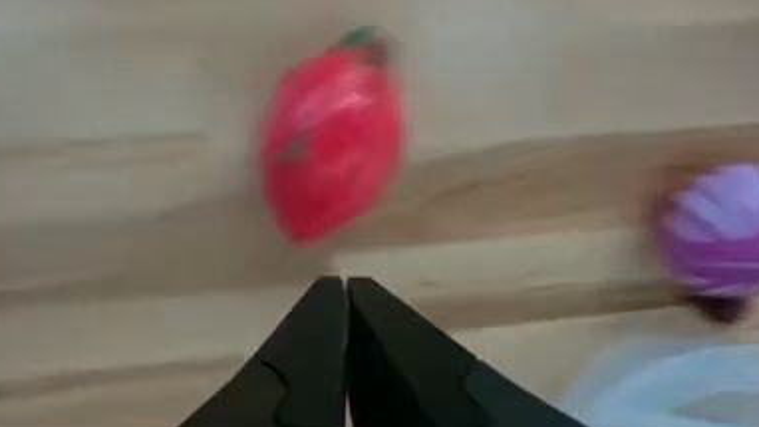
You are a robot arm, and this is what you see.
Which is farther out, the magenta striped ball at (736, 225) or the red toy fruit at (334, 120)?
magenta striped ball

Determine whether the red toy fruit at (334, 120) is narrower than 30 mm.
No

